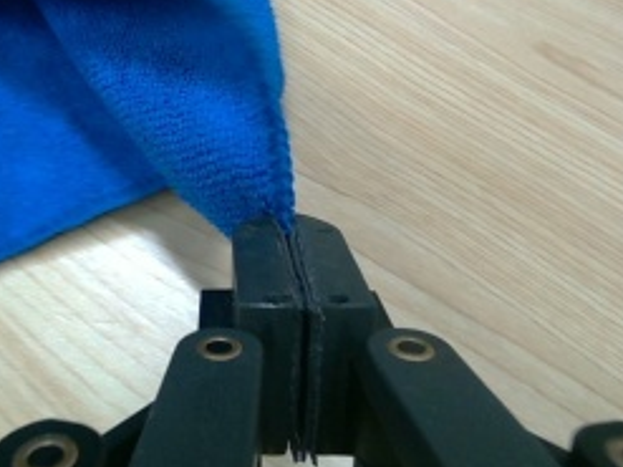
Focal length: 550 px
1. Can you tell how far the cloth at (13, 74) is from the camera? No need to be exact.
The cloth at (13, 74) has a depth from the camera of 15 centimeters.
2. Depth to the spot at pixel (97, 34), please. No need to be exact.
The spot at pixel (97, 34) lies at roughly 14 centimeters from the camera.
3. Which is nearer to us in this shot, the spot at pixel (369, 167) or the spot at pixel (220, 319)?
Of the spot at pixel (220, 319) and the spot at pixel (369, 167), the one nearer the lens is the spot at pixel (220, 319).
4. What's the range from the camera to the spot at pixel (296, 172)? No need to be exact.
The camera is separated from the spot at pixel (296, 172) by 16 centimeters.
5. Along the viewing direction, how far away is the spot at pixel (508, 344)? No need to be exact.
The range from the camera to the spot at pixel (508, 344) is 14 centimeters.
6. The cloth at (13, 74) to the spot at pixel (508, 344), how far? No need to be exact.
The segment joining the cloth at (13, 74) and the spot at pixel (508, 344) has a length of 16 centimeters.
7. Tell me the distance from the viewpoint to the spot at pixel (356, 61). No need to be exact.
Relative to the camera, the spot at pixel (356, 61) sits at a depth of 18 centimeters.
